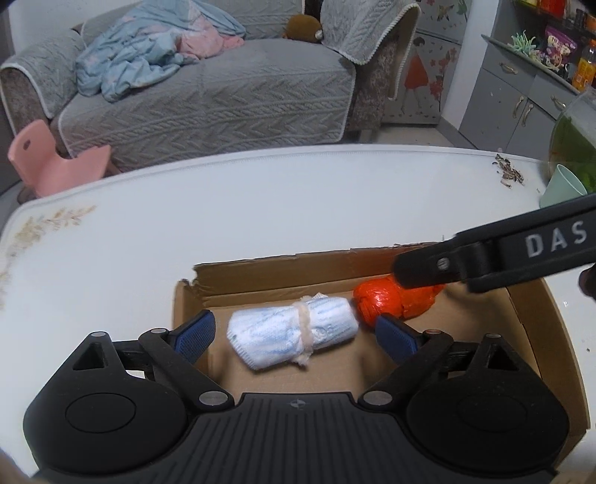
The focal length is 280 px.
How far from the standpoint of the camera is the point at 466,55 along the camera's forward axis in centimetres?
98.2

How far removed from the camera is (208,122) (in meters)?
0.888

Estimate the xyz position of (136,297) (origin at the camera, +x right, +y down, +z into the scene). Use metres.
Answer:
(-0.149, 0.041, 0.226)

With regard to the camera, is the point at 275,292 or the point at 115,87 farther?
the point at 115,87

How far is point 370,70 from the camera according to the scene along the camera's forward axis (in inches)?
35.09

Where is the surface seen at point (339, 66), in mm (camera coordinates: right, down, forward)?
(153, -689, 857)

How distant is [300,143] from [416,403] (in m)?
1.118

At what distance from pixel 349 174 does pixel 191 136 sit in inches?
31.33

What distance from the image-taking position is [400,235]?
0.285m

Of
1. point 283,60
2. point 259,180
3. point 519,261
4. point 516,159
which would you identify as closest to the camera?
point 519,261

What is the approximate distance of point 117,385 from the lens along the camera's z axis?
5.7 cm

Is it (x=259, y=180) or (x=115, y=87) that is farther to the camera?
(x=115, y=87)

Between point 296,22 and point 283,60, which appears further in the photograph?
point 296,22

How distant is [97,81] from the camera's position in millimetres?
702

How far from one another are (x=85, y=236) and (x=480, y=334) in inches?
17.19

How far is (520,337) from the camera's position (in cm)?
20.8

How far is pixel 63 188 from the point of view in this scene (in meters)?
0.656

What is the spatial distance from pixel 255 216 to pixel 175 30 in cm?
108.7

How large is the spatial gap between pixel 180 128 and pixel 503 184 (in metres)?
0.972

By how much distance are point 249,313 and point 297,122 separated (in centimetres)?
96.7

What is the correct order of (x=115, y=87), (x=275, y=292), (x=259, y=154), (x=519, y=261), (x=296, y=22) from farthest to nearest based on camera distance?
(x=296, y=22)
(x=115, y=87)
(x=259, y=154)
(x=275, y=292)
(x=519, y=261)

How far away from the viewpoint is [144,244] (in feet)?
0.860

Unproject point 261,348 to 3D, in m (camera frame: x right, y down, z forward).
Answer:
(-0.024, 0.062, 0.175)
